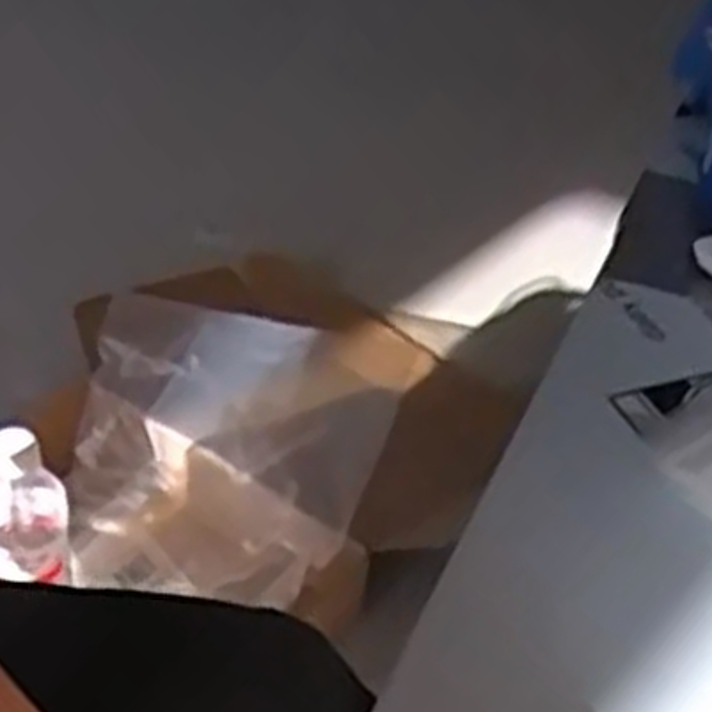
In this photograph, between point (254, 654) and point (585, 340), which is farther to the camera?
point (585, 340)

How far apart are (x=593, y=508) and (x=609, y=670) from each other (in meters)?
0.080

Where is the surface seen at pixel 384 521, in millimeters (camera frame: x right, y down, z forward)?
(23, 132, 1026)

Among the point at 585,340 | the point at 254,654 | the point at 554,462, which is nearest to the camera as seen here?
the point at 254,654

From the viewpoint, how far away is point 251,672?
43.9 centimetres

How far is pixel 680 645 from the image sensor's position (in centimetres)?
45.4

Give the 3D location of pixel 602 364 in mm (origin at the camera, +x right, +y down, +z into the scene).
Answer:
(115, 4, 595)

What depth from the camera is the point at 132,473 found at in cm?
110.8

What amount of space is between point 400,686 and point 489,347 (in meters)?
0.922

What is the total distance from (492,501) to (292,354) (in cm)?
63.6

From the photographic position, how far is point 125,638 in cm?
43.9

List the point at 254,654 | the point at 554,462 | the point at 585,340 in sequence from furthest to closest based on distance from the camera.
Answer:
the point at 585,340, the point at 554,462, the point at 254,654

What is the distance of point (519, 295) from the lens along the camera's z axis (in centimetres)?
146.0

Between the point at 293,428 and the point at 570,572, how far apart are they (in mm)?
631

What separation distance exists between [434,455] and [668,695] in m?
0.688

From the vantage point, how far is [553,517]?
1.638 feet

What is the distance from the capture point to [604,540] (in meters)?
0.494

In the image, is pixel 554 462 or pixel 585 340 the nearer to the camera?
pixel 554 462

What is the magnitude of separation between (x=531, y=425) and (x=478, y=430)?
640mm

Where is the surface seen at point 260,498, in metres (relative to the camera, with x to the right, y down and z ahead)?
(-0.078, 0.117, 1.062)

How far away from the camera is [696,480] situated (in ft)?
1.705

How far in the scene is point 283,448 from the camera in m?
1.075
